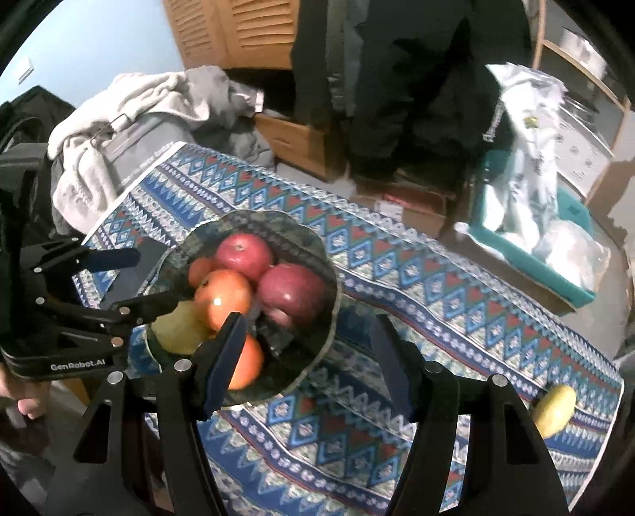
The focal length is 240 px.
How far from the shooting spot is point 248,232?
0.312 metres

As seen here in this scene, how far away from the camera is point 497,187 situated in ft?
1.225

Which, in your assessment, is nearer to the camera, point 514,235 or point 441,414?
point 441,414

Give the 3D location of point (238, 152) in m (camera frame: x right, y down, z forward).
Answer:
(-0.244, -0.370, 0.791)

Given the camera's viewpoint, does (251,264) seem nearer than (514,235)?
Yes

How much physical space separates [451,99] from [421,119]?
0.086 meters

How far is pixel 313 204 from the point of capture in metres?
0.346

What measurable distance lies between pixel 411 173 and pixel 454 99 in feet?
1.162

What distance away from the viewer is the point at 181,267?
1.028 feet

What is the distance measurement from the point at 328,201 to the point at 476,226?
0.255 meters

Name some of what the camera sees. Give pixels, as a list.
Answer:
- yellow pear (555, 411)

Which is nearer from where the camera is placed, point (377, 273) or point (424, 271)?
point (424, 271)

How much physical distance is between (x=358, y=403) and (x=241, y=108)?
853 mm

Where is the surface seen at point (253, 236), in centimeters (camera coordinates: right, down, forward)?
(-6.4, -2.4, 28.8)

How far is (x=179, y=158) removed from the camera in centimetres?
44.8

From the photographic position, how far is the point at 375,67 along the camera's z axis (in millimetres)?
308

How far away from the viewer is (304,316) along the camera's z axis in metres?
0.235

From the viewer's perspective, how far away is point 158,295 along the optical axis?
0.465 feet
